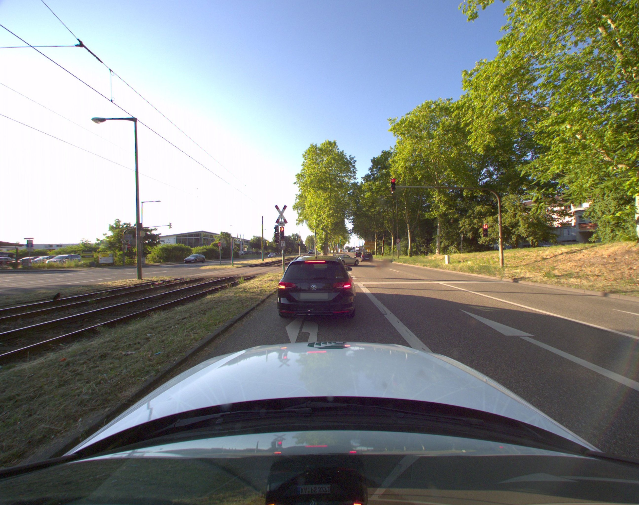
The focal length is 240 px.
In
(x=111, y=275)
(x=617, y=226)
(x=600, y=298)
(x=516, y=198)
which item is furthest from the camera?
(x=516, y=198)

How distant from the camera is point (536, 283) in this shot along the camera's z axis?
1048cm

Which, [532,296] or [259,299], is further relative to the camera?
[532,296]

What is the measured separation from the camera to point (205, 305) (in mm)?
6507

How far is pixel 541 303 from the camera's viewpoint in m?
6.72

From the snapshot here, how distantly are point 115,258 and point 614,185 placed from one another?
52648mm

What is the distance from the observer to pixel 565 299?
718 centimetres

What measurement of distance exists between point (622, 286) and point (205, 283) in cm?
1804

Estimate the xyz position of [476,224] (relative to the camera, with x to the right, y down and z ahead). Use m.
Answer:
(17.47, -3.02, 27.35)

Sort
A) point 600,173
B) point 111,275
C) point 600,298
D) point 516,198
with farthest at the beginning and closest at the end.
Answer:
point 516,198 > point 111,275 > point 600,173 > point 600,298

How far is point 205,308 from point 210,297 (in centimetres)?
189

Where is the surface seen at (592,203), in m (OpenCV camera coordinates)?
(19.33, -3.36, 17.20)

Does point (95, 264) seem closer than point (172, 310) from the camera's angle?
No

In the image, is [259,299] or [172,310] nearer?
[172,310]

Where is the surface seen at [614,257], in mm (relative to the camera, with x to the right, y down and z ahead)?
(13467, 294, 11079)

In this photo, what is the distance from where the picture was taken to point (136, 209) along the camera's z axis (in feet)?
48.1

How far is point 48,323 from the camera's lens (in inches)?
216

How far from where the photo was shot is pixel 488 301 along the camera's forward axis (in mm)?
7123

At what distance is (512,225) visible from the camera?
2595 centimetres

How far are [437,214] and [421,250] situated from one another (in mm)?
23019

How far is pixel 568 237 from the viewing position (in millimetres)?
49446

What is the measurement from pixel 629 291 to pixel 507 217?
67.5ft

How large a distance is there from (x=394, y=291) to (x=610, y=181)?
1560 cm
